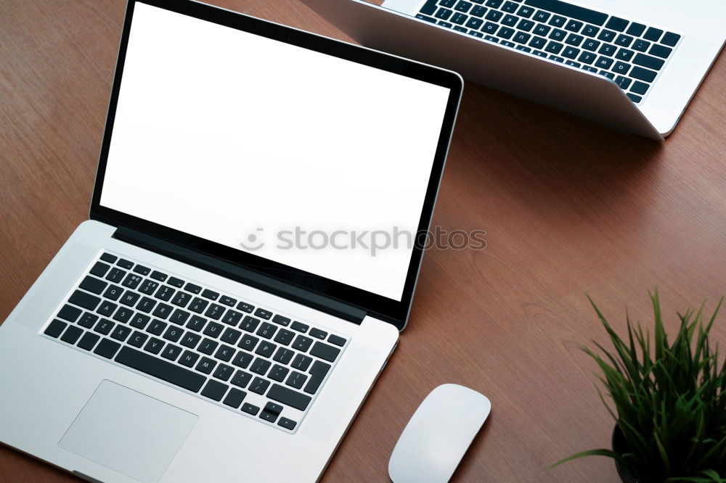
How far should the jaws open to grab the white mouse? -> ~6.0 cm.
Could you tell me how long the laptop hinge at (242, 274) is in the real world? -> ~27.2 cm.
Is the white mouse the larger one, or is the laptop keyboard at (198, 339)? -> The laptop keyboard.
what length is the spacebar key at (160, 369) -> ~8.8 cm.
